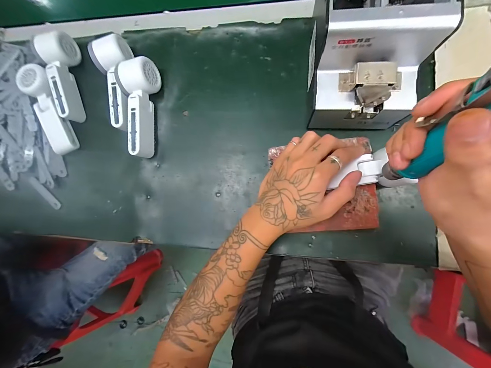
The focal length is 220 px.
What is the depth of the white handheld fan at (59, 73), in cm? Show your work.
Edges: (50, 31), (83, 121)
Physical size ≈ 18.3 cm
Size in pixels = sqrt((83 - 50)^2 + (121 - 31)^2) = 96 px
Distance = focal length * physical size / size in pixels = 220 * 18.3 / 96 = 41.9 cm
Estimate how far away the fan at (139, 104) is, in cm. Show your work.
Edges: (134, 57), (151, 157)
Physical size ≈ 17.7 cm
Size in pixels = sqrt((151 - 134)^2 + (157 - 57)^2) = 101 px
Distance = focal length * physical size / size in pixels = 220 * 17.7 / 101 = 38.6 cm
